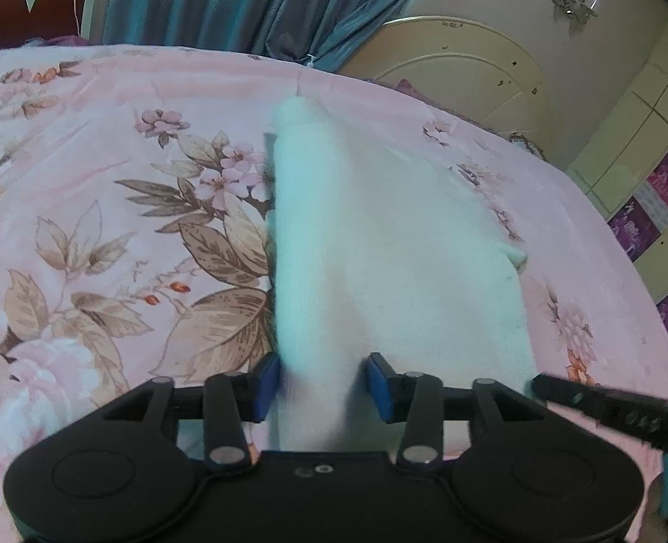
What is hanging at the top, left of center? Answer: A blue-grey curtain
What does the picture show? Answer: A black gripper with blue-tipped jaws is in front of a pale, folded, fleecy cloth lying on a pink floral bedsheet.
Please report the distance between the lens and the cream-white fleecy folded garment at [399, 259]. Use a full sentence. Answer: From the viewpoint of this photo, the cream-white fleecy folded garment at [399, 259] is 19.2 cm away.
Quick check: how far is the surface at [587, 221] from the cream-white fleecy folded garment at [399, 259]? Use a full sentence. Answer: Taking depth into account, the surface at [587, 221] and the cream-white fleecy folded garment at [399, 259] are 70.8 cm apart.
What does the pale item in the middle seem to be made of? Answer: Fabric
